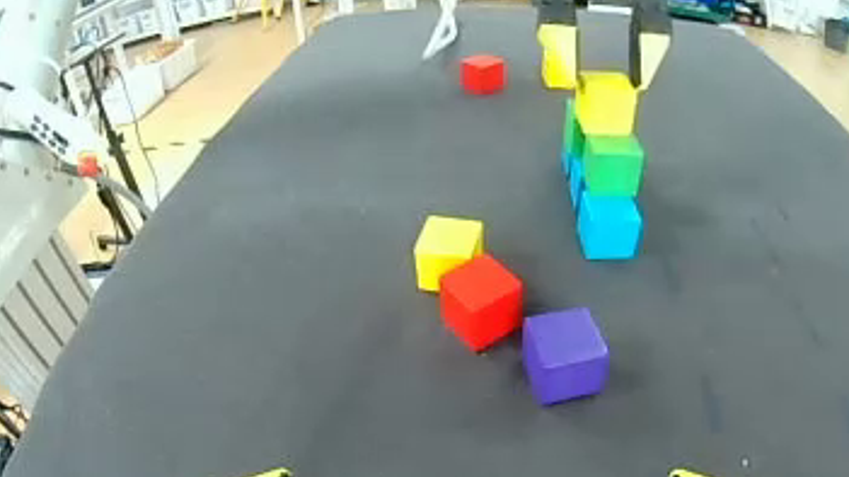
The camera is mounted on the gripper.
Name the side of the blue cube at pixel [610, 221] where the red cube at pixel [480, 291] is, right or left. Left
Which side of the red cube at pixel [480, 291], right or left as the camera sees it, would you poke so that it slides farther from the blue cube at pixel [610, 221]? Right
